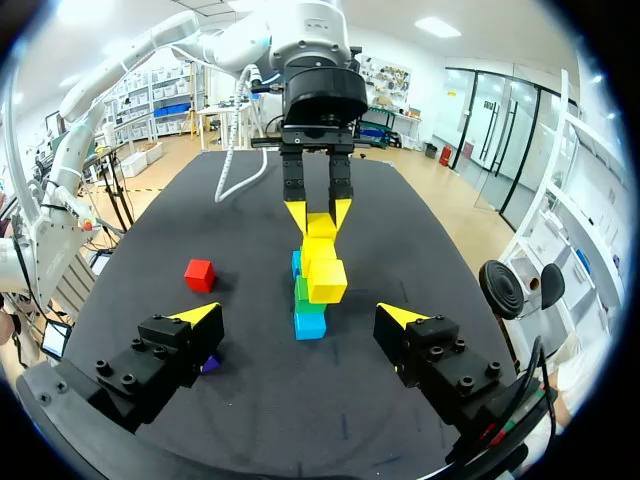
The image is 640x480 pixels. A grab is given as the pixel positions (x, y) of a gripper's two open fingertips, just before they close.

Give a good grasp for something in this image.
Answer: [[182, 276], [221, 287]]

